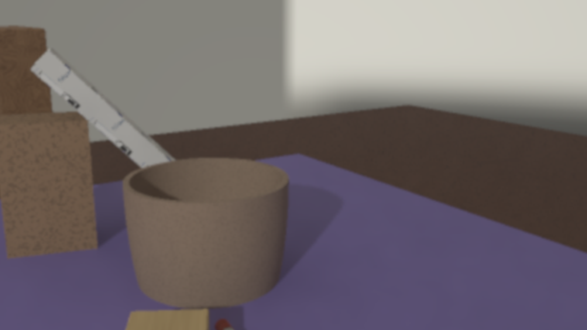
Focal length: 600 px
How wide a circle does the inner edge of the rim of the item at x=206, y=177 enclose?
11.6 centimeters.
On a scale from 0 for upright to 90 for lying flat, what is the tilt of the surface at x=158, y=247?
4 deg.
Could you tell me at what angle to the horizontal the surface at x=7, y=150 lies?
90 deg.
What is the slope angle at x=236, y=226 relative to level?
88 deg.
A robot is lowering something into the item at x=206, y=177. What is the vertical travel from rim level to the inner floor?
7.8 centimeters.
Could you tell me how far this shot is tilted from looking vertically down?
75 deg.
